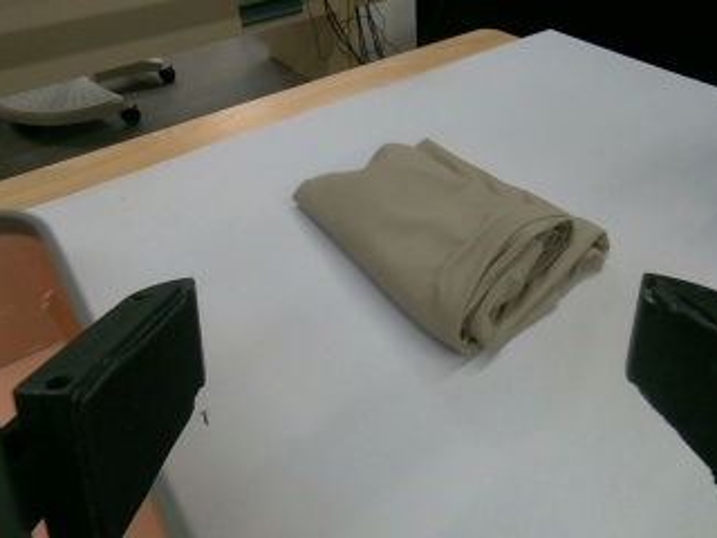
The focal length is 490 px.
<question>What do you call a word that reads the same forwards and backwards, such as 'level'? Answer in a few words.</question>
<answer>A palindrome</answer>
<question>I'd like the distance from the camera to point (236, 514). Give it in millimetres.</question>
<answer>214 millimeters.</answer>
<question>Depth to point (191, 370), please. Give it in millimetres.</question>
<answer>87 millimeters.</answer>
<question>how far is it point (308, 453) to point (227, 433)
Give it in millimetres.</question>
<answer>42 millimeters.</answer>
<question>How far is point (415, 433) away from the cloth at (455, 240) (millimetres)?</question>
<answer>110 millimeters.</answer>
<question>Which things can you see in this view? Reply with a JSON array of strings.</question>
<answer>["folded beige cloth", "two black gripper fingers", "pinkish-orange tray with a grey rim", "white table with a wooden edge", "wheeled base in the background", "dark cables"]</answer>
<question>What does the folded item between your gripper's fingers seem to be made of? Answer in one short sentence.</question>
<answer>It seems to be made of soft woven fabric.</answer>
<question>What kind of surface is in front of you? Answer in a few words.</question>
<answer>A white tabletop with a wooden edge</answer>
